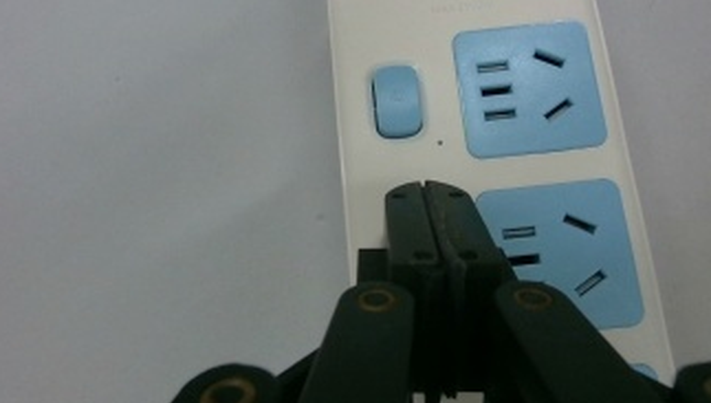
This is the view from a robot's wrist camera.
Question: Locate a blue rocker switch and estimate the distance from the camera (cm).
Answer: (397, 104), 11.8 centimetres

Question: What distance is the surface at (300, 144) from the camera at? Use a full sentence.
Answer: The surface at (300, 144) appears at a camera distance of 15.2 centimetres.

Question: Compute the norm of the vector from the surface at (665, 194) to the surface at (210, 40). Use a full sentence.
Answer: The actual distance between the surface at (665, 194) and the surface at (210, 40) is close to 15.3 centimetres.

